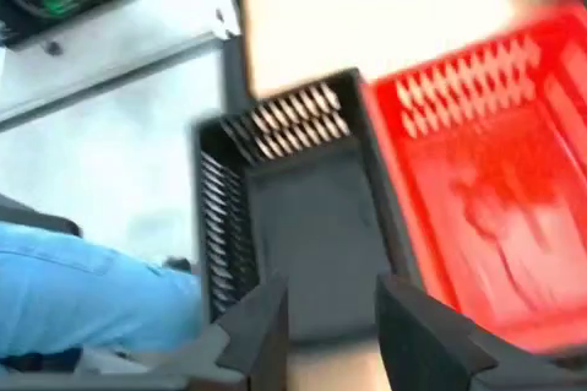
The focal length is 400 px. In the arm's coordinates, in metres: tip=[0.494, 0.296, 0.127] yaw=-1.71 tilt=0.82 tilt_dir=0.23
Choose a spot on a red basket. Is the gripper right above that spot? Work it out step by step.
Red basket: pixel (537, 153)
Where the gripper would land: (399, 336)
Offset right in the picture: about 0.090 m
Offset up in the picture: about 0.102 m
Picture right, in the arm's axes = (cos(yaw), sin(yaw)) = (cos(-1.71), sin(-1.71)) = (-0.139, -0.990)
Picture up, in the arm's axes = (-sin(yaw), cos(yaw)) = (0.990, -0.139)
Move = offset right * picture right + offset up * picture up = 0.090 * (-0.139, -0.990) + 0.102 * (0.990, -0.139) = (0.088, -0.103) m
Target = tip + move = (0.494, 0.296) + (0.088, -0.103) = (0.582, 0.193) m
Distance to move = sqrt(0.088^2 + (-0.103)^2) = 0.135 m
Lined up (within 0.02 m)? 0.135 >= 0.02, so no
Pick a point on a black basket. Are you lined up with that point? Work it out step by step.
Black basket: pixel (300, 218)
Where the gripper would land: (399, 336)
Offset right in the picture: about -0.057 m
Offset up in the picture: about 0.077 m
Picture right, in the arm's axes = (cos(yaw), sin(yaw)) = (cos(-1.71), sin(-1.71)) = (-0.139, -0.990)
Picture up, in the arm's axes = (-sin(yaw), cos(yaw)) = (0.990, -0.139)
Move = offset right * picture right + offset up * picture up = -0.057 * (-0.139, -0.990) + 0.077 * (0.990, -0.139) = (0.084, 0.046) m
Target = tip + move = (0.494, 0.296) + (0.084, 0.046) = (0.578, 0.342) m
Distance to move = sqrt(0.084^2 + 0.046^2) = 0.096 m
Lined up (within 0.02 m)? 0.096 >= 0.02, so no
